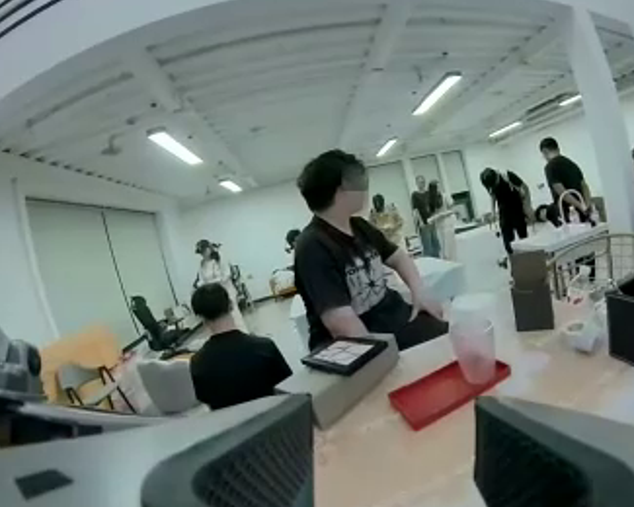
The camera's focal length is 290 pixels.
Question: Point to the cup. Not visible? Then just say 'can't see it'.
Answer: (471, 342)

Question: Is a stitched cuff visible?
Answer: No

